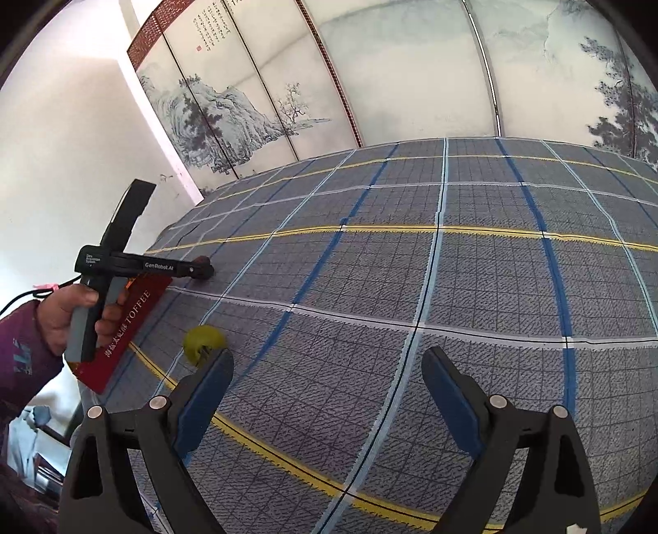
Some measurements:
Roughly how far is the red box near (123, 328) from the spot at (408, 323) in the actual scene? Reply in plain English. About 36.4 cm, straight-line.
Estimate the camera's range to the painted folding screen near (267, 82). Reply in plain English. Close to 90.2 cm.
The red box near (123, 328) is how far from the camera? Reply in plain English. Its depth is about 26.8 cm.
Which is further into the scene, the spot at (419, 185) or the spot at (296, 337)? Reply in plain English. The spot at (419, 185) is the farther one.
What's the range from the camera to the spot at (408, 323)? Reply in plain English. Close to 15.9 cm.
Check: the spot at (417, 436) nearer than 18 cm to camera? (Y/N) Y
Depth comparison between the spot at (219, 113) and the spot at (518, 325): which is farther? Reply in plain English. The spot at (219, 113) is farther.
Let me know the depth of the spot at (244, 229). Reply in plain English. About 38.6 cm.
